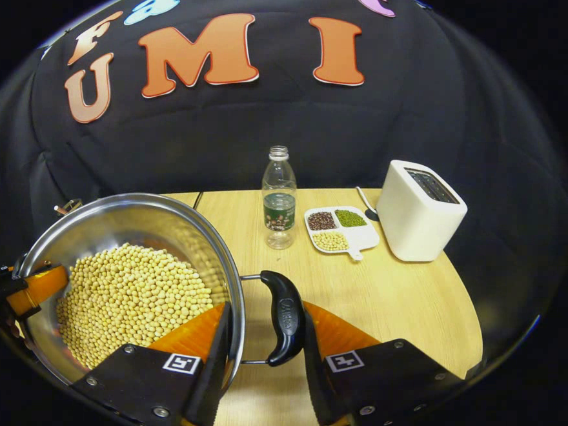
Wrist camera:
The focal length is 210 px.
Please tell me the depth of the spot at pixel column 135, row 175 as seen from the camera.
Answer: 59.4 cm
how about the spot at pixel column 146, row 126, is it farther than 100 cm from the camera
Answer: no
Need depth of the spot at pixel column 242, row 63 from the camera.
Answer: 41.6 cm
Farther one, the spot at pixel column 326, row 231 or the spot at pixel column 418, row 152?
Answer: the spot at pixel column 418, row 152
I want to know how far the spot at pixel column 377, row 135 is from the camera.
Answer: 60.0 cm
